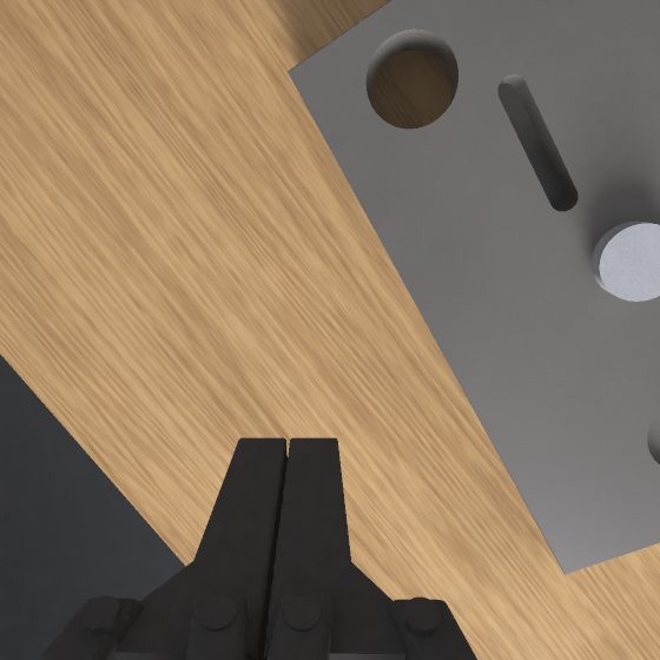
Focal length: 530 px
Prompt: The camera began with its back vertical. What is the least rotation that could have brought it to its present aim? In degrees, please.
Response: 72°

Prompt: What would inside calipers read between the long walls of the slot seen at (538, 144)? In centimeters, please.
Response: 0.9 centimeters

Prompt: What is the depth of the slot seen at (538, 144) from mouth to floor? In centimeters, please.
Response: 1.6 centimeters

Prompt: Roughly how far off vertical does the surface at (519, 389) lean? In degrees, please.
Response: 90°

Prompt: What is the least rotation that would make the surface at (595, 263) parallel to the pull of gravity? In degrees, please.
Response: 5°

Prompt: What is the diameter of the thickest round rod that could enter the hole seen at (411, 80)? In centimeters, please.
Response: 2.9 centimeters

